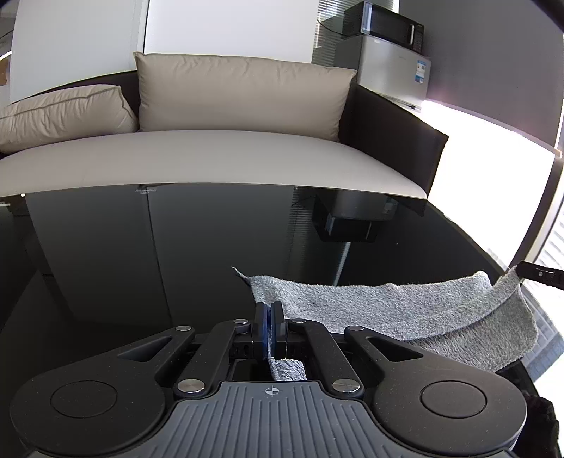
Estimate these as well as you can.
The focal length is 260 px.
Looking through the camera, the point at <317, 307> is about 22.9 centimeters away.
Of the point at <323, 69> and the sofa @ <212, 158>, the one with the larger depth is the point at <323, 69>.
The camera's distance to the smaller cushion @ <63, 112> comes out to 74.8 centimeters.
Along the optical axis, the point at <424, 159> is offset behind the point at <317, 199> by 32.6 centimeters.
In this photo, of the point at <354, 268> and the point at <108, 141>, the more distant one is the point at <108, 141>.
